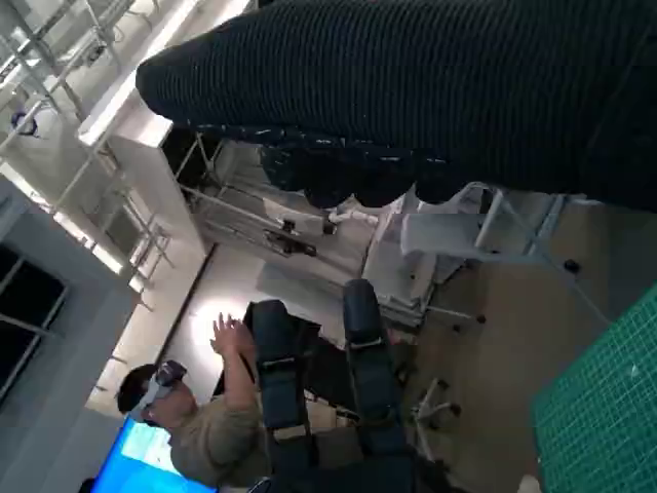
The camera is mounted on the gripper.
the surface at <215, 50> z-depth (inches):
3.2
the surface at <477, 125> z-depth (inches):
2.7
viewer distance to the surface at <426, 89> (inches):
2.7
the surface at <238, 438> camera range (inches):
41.0
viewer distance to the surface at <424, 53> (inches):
2.7
